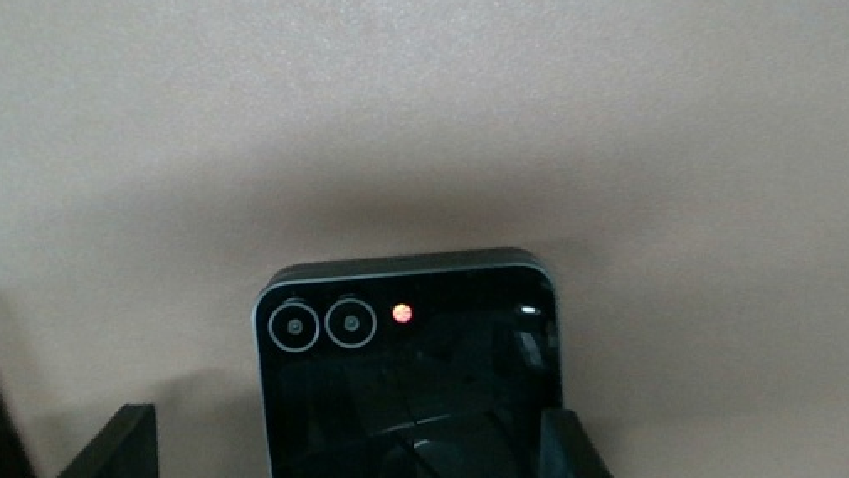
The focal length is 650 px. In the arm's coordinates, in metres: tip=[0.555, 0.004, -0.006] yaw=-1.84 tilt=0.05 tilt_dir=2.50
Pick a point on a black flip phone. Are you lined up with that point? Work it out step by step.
Black flip phone: pixel (412, 423)
Where the gripper would land: (351, 422)
Offset right in the image ≈ 0.015 m
Offset up in the image ≈ 0.005 m
Image right, in the arm's axes = (cos(yaw), sin(yaw)) = (cos(-1.84), sin(-1.84)) = (-0.266, -0.964)
Image up, in the arm's axes = (-sin(yaw), cos(yaw)) = (0.964, -0.266)
Move = offset right · image right + offset up · image up = 0.015 · (-0.266, -0.964) + 0.005 · (0.964, -0.266) = (0.001, -0.016) m
Target = tip + move = (0.555, 0.004) + (0.001, -0.016) = (0.556, -0.012) m
Distance to move = √(0.001² + (-0.016)²) = 0.016 m
Lined up (within 0.02 m)? 0.016 < 0.02, so yes
